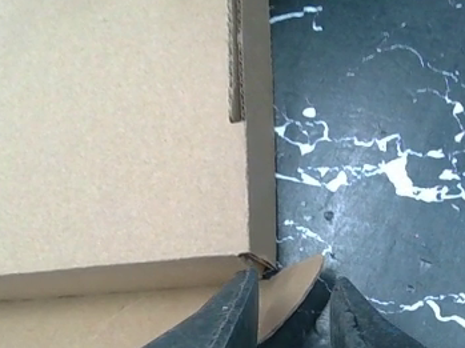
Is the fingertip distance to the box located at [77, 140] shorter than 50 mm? No
